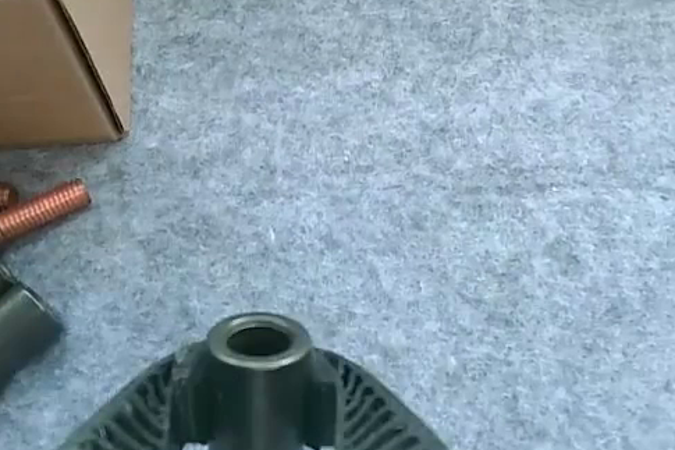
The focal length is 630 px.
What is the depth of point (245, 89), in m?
0.21
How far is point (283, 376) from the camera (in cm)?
10.8
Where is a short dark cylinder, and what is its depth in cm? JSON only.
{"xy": [258, 432], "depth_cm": 11.1}
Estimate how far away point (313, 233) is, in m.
0.20
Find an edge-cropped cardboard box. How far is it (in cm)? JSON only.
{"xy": [25, 67], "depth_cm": 16.3}
